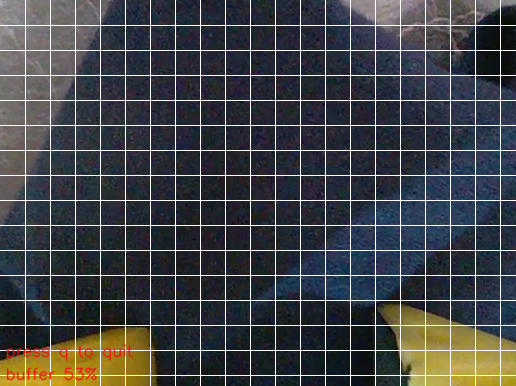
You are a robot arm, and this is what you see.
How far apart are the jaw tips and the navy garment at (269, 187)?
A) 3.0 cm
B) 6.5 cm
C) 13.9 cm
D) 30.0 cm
A

